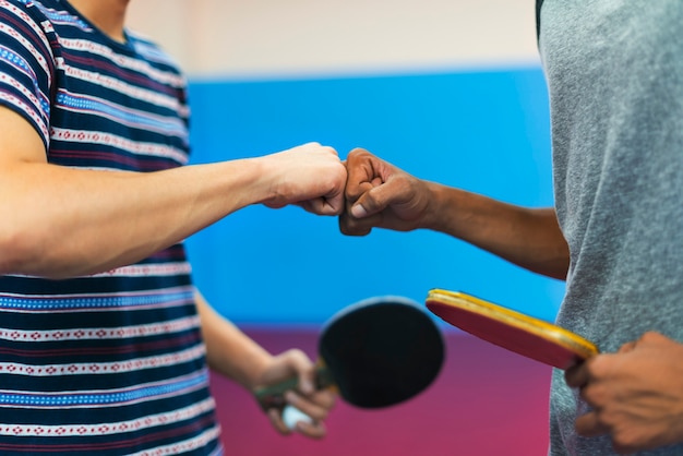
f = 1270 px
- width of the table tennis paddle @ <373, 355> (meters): 0.139
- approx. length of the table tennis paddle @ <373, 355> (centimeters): 25.0
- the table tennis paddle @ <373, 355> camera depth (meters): 1.651
